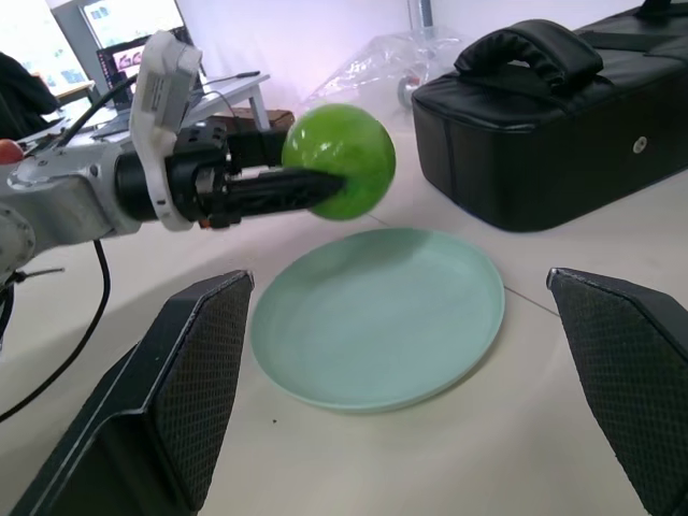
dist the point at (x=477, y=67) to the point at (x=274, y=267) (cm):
29
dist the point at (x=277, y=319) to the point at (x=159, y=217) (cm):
12
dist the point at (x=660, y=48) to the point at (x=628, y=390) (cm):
43
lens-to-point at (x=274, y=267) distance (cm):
43
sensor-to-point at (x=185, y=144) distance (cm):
29
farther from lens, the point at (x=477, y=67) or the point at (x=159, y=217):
point at (x=477, y=67)
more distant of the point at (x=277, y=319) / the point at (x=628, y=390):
point at (x=277, y=319)
